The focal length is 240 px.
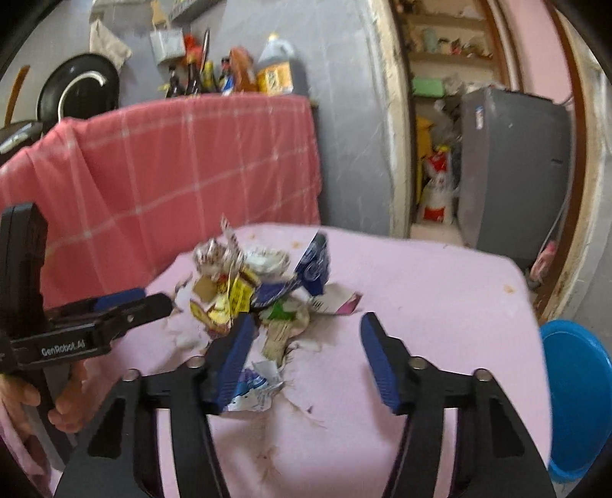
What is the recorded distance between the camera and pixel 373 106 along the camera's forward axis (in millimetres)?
538

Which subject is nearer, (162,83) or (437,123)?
(162,83)

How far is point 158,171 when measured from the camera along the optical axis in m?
0.26

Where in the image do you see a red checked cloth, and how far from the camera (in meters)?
[172,172], 0.284 meters

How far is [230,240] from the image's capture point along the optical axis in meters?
0.21

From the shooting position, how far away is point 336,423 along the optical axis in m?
0.11

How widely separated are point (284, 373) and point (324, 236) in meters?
0.09

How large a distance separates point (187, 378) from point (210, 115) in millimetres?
373

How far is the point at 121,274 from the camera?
24.6 centimetres

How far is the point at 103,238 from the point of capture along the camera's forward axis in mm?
210

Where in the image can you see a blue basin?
(577,398)

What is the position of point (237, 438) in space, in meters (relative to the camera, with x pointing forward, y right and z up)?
(0.106, -0.040, -0.110)

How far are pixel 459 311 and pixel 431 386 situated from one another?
0.15 meters

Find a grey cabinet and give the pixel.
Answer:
(513, 168)

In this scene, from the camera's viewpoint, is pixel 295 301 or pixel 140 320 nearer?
pixel 140 320

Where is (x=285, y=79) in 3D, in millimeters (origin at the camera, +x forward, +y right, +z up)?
(521, -50, 490)

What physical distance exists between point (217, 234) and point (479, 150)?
1.12m

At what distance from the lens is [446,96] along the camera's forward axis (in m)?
1.08

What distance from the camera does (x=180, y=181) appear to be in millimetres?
303

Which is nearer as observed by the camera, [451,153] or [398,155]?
[398,155]
